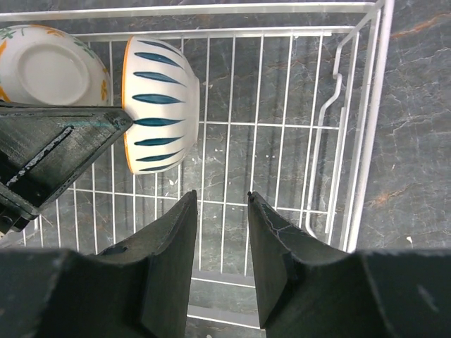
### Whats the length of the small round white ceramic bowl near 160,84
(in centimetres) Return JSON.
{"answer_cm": 9}

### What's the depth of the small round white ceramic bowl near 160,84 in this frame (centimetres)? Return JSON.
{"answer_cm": 19}

